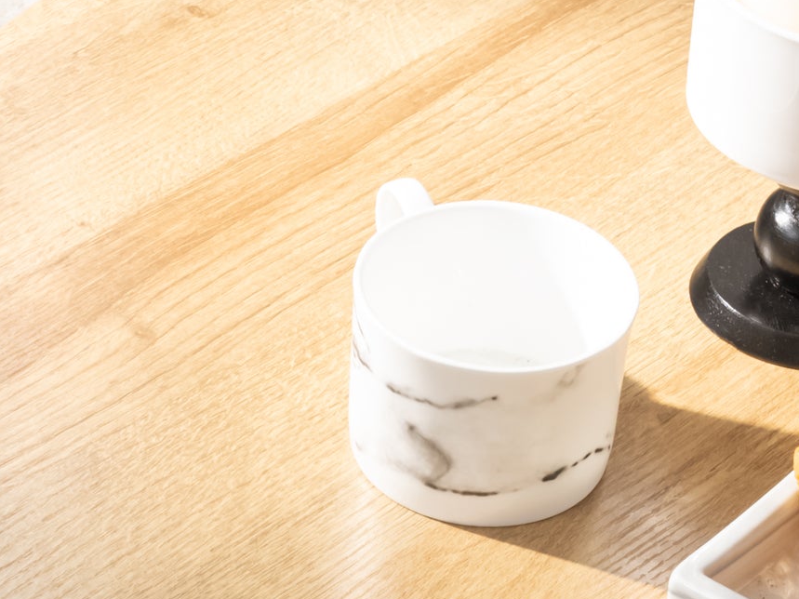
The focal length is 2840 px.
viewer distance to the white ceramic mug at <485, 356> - 848 millimeters
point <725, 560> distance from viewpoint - 796 millimeters
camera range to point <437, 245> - 845 millimeters
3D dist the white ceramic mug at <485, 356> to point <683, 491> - 71 millimeters
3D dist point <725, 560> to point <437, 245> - 130 millimeters
